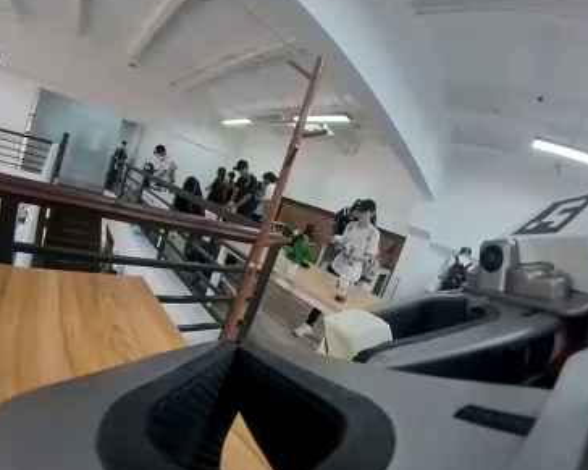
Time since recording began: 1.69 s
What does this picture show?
It shows a tilted view past a dark grey gripper into a white-walled room where several people stand near railings and a wooden table.
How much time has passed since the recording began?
1.69 s
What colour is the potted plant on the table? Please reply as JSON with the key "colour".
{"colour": "green"}
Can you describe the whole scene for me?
The view is tilted and shows a bright indoor space with white walls, a sloping white ceiling and strip lights. Several people are standing around beyond a dark metal railing, and one person in a light top stands by a wooden table with a potted plant on it. Dark grey gripper parts fill the foreground, with a wooden surface at the left.
Which lies at a shorter distance from the camera: the surface at (370,180) or the point at (356,330)?
The point at (356,330) is closer to the camera.
